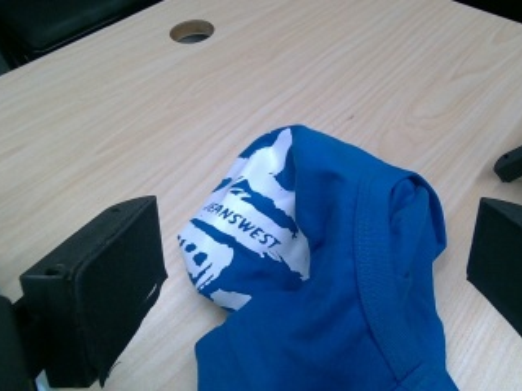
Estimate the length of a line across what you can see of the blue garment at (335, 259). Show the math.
Real size ~ 14.8 cm
Endpoints: (188, 270), (439, 253)
Apparent size = sqrt((439 - 188)**2 + (270 - 253)**2) = 252 px
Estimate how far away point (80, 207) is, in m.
0.256
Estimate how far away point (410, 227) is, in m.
0.162
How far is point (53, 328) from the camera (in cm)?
6.1
